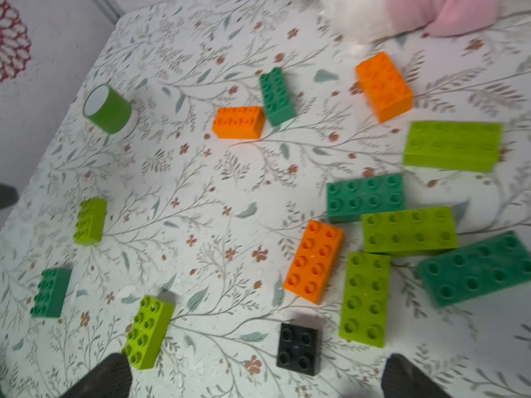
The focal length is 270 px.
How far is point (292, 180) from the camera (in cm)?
29.1
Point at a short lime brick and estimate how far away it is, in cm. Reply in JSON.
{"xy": [408, 232], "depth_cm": 20.7}
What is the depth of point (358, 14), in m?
0.266
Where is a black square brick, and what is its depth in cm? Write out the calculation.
Pixel: (298, 339)
Edges: (278, 347), (318, 352)
Apparent span = sqrt((318 - 278)**2 + (352 - 347)**2) = 40 px
Real span ~ 3.2 cm
Distance from the camera = focal length * real span / apparent span = 270 * 3.2 / 40 = 21.6 cm
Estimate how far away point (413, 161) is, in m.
0.236
